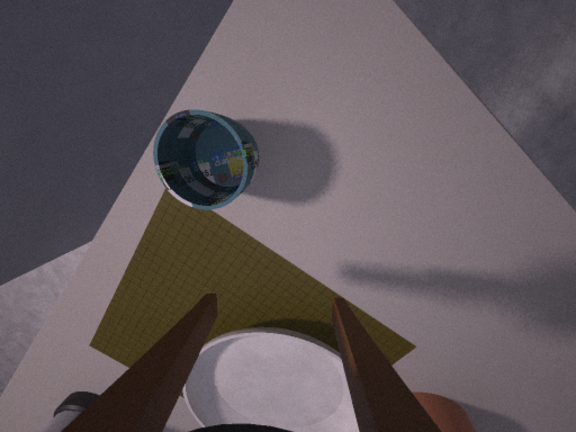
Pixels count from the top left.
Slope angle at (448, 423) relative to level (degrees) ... 90 deg
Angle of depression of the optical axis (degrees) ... 69 deg
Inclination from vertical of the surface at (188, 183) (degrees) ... 3 deg
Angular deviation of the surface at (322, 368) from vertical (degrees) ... 90 deg
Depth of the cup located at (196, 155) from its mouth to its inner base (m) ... 0.04 m
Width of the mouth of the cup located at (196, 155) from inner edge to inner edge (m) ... 0.06 m
